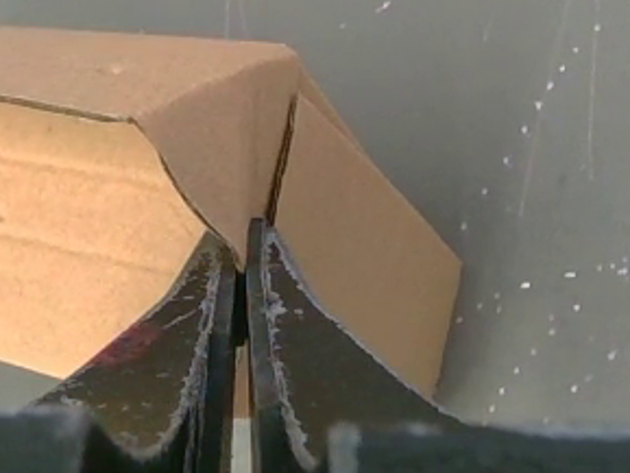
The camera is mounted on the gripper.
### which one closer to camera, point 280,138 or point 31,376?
point 280,138

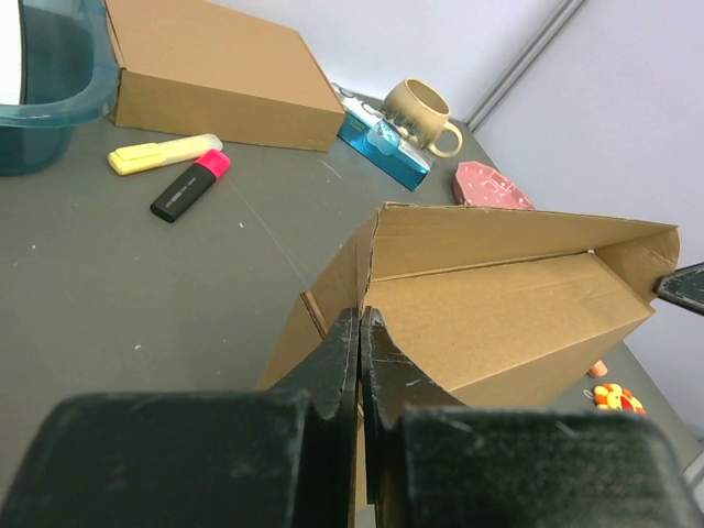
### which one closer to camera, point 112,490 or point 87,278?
point 112,490

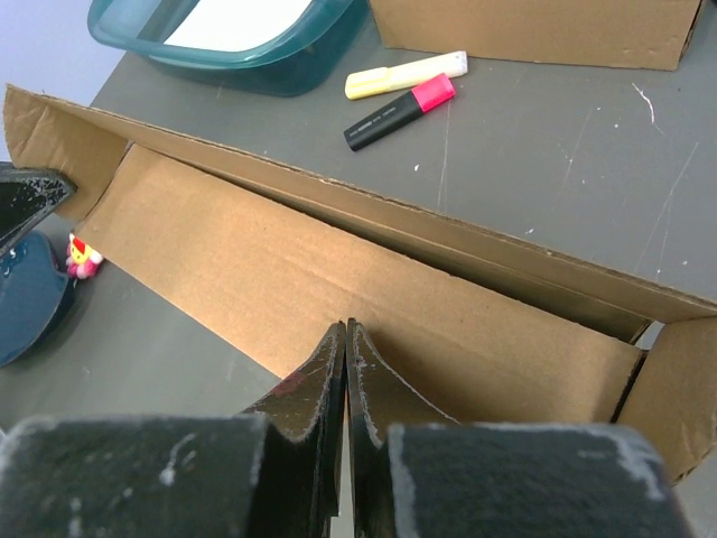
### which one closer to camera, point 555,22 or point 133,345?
point 555,22

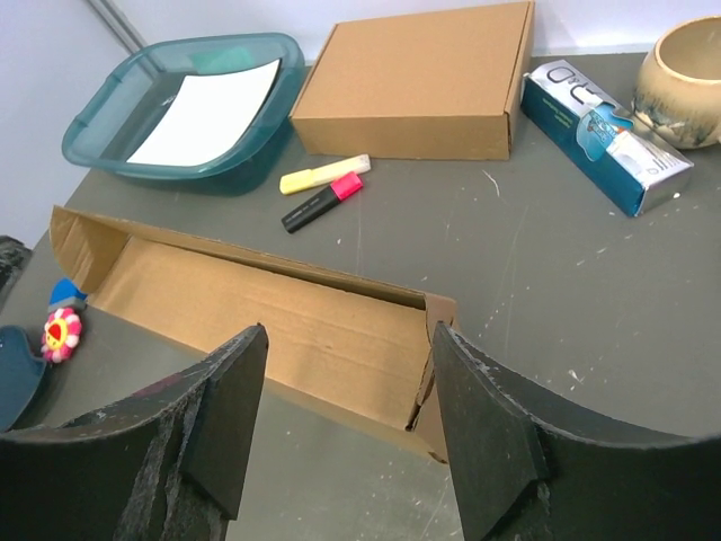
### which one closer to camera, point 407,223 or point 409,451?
point 409,451

